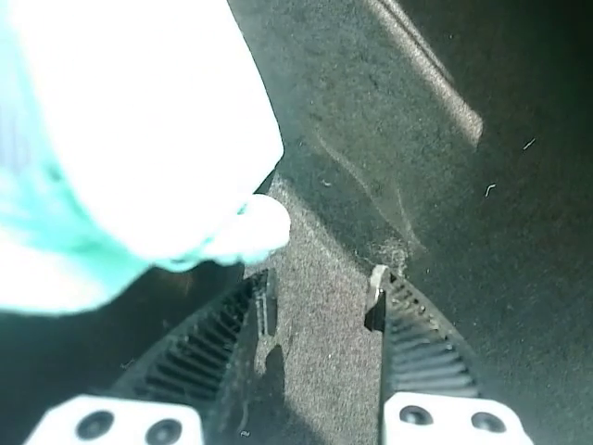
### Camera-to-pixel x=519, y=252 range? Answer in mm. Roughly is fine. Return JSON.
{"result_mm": 264}

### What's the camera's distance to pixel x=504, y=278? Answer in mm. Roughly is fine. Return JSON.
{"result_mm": 265}

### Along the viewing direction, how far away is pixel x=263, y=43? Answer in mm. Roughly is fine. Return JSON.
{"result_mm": 224}

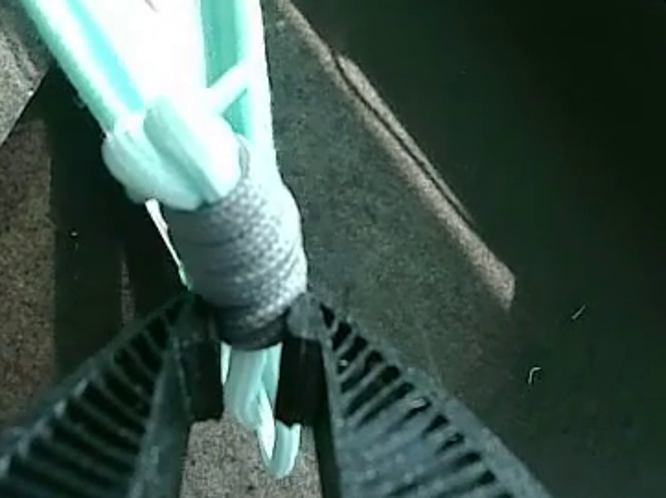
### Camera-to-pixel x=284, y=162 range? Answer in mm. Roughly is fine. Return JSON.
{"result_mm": 343}

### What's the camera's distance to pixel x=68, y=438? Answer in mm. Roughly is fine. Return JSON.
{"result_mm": 98}

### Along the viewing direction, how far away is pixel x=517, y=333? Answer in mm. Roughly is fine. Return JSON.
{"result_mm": 365}

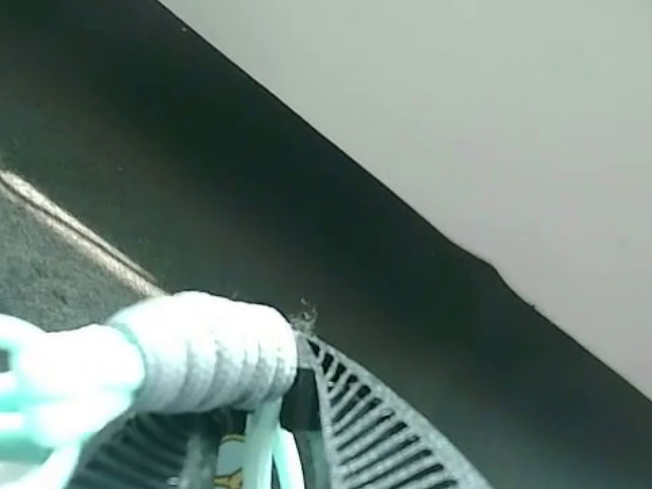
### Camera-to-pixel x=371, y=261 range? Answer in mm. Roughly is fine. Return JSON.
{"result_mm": 404}

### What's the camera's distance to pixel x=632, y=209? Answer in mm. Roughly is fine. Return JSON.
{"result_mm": 378}

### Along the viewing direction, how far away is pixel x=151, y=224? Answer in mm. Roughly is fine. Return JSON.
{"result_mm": 342}

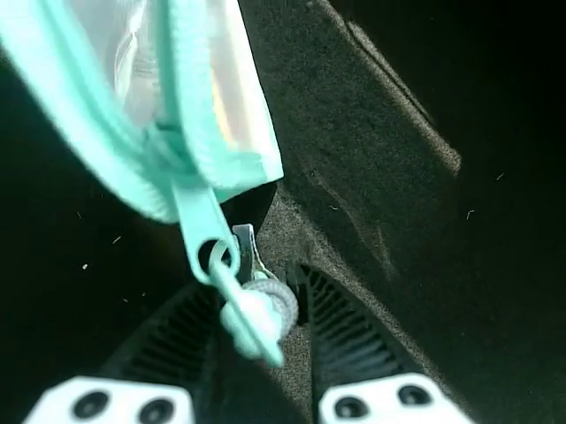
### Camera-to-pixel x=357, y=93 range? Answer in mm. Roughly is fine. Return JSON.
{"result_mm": 272}

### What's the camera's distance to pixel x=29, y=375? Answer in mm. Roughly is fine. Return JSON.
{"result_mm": 251}

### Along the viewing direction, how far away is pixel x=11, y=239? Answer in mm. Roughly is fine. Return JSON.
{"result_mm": 247}

